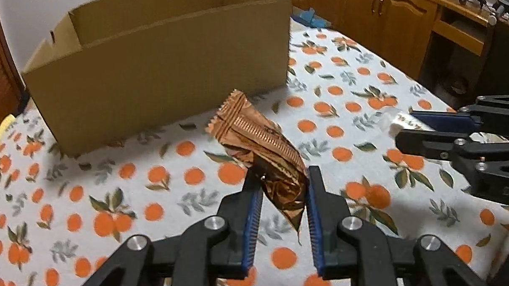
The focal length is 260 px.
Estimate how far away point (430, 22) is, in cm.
113.4
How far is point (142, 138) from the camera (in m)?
0.260
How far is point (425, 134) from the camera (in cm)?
15.9
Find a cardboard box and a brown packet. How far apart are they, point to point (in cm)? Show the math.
Cardboard box: at (132, 61), depth ≈ 21.3 cm
Brown packet: at (249, 137), depth ≈ 10.4 cm
Offset in the image plane ≈ 14.2 cm
Depth offset = 21.3 - 10.4 = 10.9 cm
Total distance = √(offset in the image plane² + depth offset²) = √(14.2² + 10.9²) = 17.9 cm
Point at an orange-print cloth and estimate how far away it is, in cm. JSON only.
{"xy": [81, 213], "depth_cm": 17.5}
